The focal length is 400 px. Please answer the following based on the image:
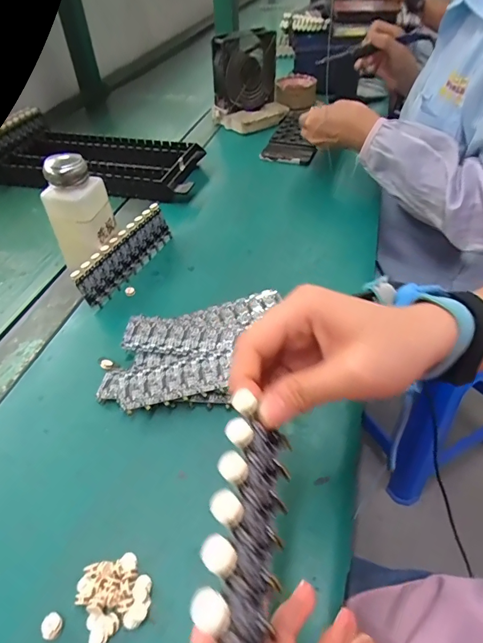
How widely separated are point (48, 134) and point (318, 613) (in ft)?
2.546

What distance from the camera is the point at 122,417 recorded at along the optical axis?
0.341m

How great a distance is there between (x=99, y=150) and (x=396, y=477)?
37.66 inches

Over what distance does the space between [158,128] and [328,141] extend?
0.526m

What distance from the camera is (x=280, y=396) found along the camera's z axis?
7.75 inches

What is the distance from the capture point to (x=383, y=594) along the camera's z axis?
0.421 metres

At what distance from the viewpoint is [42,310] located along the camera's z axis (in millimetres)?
433

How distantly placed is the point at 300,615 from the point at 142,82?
1.393 meters

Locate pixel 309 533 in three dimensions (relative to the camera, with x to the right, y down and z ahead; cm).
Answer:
(4.7, 14.5, 27.6)

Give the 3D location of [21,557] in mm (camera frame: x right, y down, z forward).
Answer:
(-149, 159, 272)

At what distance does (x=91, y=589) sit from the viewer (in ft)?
0.818

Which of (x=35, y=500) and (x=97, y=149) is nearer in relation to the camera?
(x=35, y=500)

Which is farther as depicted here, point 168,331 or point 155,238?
point 155,238

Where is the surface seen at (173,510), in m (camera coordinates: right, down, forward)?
(-0.049, 0.137, 0.290)

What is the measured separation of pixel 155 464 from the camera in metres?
0.316

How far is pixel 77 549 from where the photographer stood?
27.5cm

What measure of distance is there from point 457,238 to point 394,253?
0.185 m

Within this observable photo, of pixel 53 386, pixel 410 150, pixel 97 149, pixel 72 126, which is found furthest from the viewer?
pixel 72 126

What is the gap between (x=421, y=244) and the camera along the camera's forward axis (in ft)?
2.050

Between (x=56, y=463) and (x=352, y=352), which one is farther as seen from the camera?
(x=56, y=463)

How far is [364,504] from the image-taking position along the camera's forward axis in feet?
3.227

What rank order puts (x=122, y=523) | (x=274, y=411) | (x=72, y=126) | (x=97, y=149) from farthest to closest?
(x=72, y=126), (x=97, y=149), (x=122, y=523), (x=274, y=411)

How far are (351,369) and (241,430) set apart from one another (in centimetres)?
6.1
